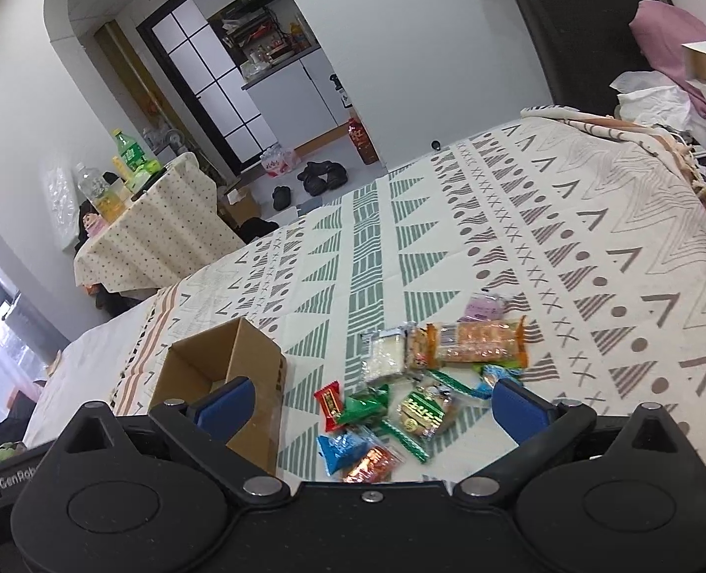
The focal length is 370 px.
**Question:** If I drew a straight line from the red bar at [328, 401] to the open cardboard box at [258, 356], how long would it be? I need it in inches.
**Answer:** 3.9 inches

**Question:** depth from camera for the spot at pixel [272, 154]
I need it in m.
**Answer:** 2.640 meters

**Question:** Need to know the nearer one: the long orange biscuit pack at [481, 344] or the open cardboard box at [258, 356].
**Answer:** the long orange biscuit pack

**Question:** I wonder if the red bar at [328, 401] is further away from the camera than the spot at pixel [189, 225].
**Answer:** no

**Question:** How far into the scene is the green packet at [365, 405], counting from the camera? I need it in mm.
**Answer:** 333 millimeters

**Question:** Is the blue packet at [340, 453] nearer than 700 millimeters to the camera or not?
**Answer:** yes

